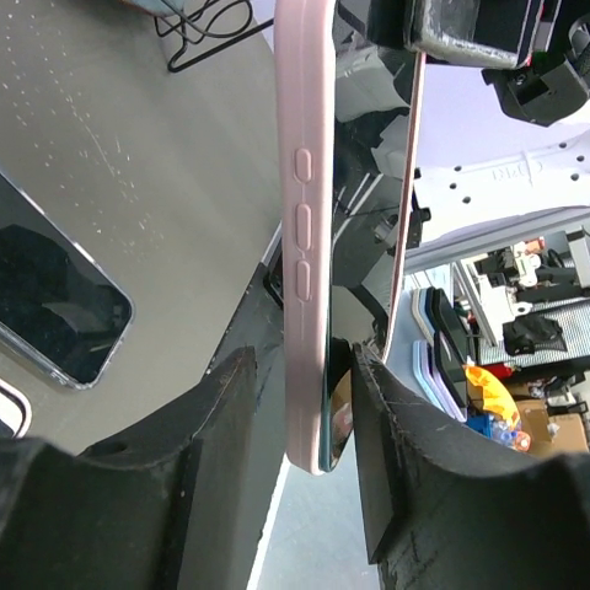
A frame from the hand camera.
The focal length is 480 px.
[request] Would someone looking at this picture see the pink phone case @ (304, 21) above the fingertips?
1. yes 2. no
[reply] 1.
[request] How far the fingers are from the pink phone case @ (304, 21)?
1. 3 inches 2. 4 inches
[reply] 2.
